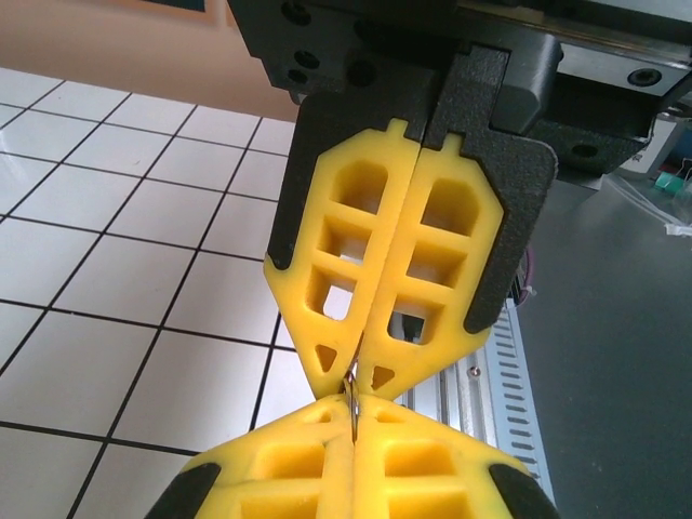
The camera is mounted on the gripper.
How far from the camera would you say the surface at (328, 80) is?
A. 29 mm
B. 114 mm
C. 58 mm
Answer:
B
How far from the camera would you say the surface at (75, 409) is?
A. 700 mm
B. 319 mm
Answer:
B
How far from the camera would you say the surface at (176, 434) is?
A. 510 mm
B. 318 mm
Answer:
B
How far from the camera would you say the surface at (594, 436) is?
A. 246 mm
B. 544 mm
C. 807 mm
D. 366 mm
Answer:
D
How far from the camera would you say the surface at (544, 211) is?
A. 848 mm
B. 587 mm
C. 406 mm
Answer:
B
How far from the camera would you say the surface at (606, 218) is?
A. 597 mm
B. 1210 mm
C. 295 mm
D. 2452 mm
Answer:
A
